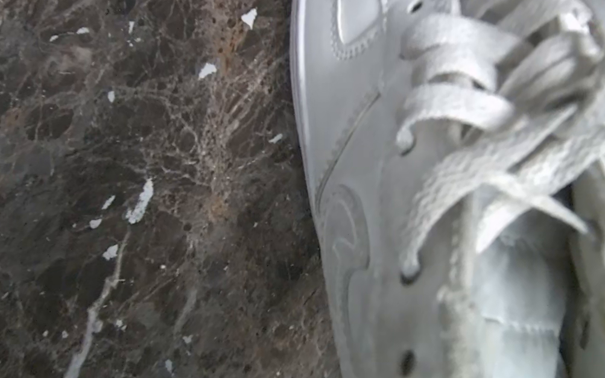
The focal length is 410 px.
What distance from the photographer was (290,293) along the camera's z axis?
0.172m

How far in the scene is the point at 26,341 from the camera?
0.611 feet

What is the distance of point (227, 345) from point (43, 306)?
75mm

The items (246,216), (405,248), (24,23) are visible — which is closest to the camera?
(405,248)

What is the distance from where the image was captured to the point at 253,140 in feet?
0.590

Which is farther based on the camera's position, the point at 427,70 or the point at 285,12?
the point at 285,12

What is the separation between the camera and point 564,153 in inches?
2.45

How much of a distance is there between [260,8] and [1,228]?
136 mm

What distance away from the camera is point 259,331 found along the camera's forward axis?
0.568ft

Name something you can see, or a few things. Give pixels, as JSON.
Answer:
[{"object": "shoe", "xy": [375, 124]}]

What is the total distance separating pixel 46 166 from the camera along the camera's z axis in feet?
0.627

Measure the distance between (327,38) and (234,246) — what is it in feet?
0.298

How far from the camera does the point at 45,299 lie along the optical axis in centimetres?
18.7

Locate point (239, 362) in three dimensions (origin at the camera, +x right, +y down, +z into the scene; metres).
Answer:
(-0.024, 0.066, 0.173)

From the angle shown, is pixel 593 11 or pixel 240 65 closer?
pixel 593 11

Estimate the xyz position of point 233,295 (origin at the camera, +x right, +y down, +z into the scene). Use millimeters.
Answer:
(-26, 41, 176)

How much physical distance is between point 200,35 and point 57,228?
0.095 meters

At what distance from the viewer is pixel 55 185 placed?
0.190 m
